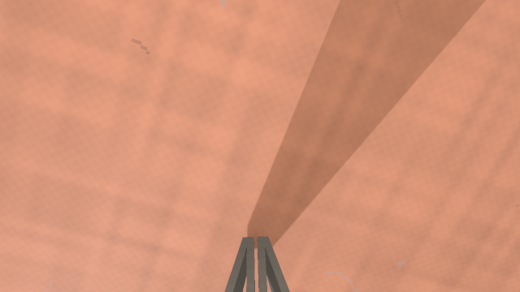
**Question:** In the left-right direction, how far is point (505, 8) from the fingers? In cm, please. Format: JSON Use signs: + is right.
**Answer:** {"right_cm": 5.2}

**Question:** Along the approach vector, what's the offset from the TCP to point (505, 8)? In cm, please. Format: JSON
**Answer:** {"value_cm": 0.5}

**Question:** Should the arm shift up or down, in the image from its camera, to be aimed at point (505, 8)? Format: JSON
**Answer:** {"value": "up"}

